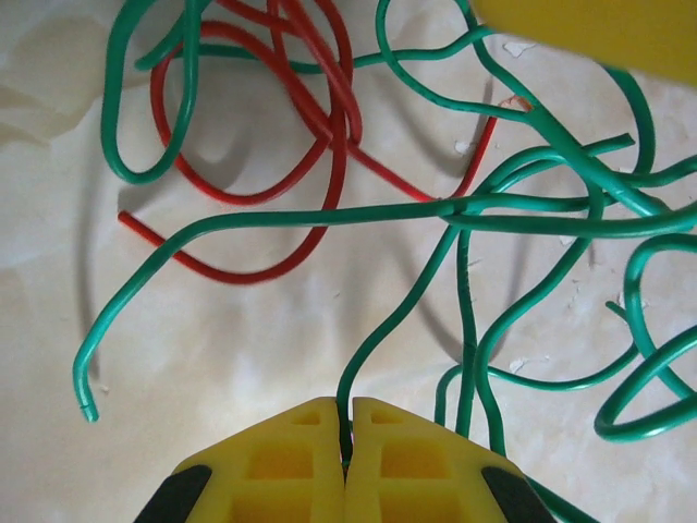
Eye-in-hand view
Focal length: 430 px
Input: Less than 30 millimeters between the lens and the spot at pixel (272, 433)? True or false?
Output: False.
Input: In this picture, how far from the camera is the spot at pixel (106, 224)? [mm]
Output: ~114 millimeters.
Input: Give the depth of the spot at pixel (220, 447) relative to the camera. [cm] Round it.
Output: ~7 centimeters.
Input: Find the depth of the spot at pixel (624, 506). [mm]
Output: ~163 millimeters.
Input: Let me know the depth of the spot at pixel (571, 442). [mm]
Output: ~158 millimeters.
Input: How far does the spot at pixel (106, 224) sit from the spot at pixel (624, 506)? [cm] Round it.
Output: ~21 centimeters.
